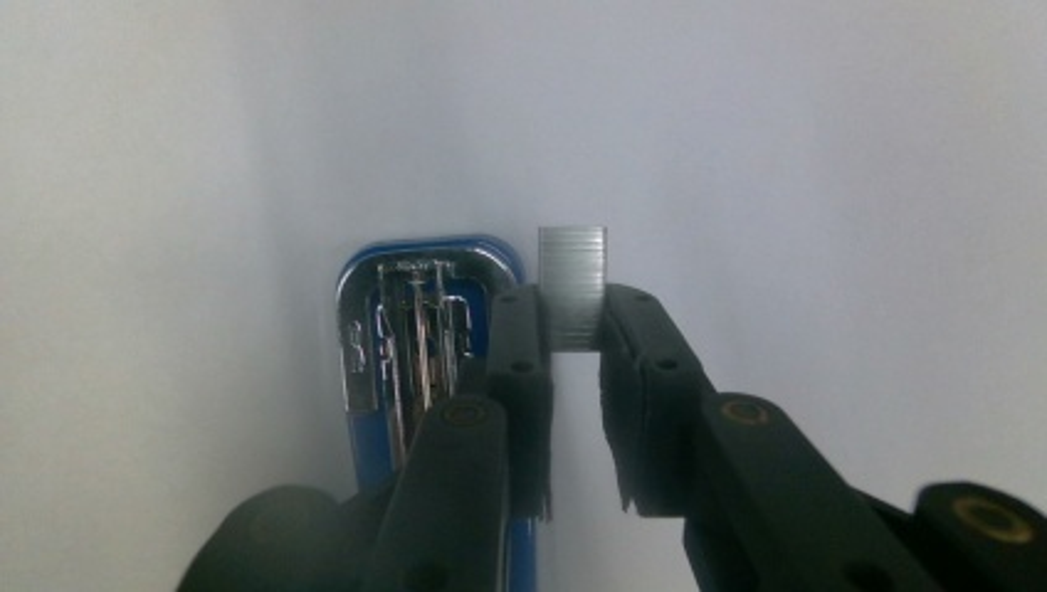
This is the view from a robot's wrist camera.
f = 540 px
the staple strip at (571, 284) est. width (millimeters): 13
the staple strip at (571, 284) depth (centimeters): 10.9
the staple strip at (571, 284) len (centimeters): 2.5
